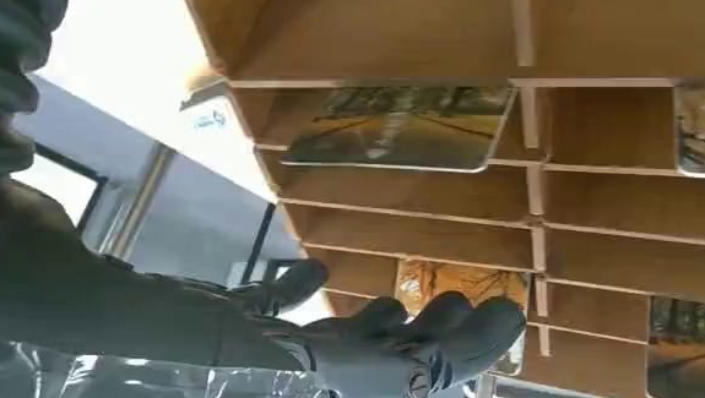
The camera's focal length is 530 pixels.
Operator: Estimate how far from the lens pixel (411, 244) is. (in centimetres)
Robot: Roughly 21.0 centimetres from the viewpoint.
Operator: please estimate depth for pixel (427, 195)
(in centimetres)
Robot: I'd estimate 18.9 centimetres.
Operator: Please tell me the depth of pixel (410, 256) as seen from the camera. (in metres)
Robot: Somewhere near 0.208 metres.
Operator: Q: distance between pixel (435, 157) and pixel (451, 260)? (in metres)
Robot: About 0.083 metres apart.
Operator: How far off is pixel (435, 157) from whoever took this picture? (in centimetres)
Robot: Depth: 12.7 centimetres.
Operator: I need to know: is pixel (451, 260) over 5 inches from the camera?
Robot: yes
